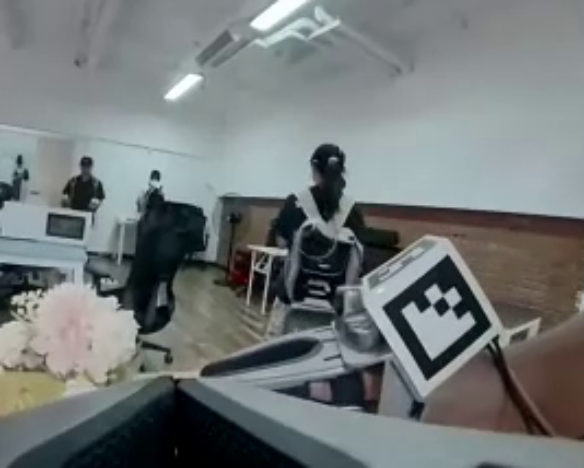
- the flowers at <66, 331> ↔ the surface at <278, 191> distance: 4.7 metres.
- the flowers at <66, 331> range from camera: 0.2 metres.
- more distant: the surface at <119, 208> or the surface at <392, 106>: The surface at <119, 208>.
- estimated depth of the surface at <392, 208>: 3.6 metres.
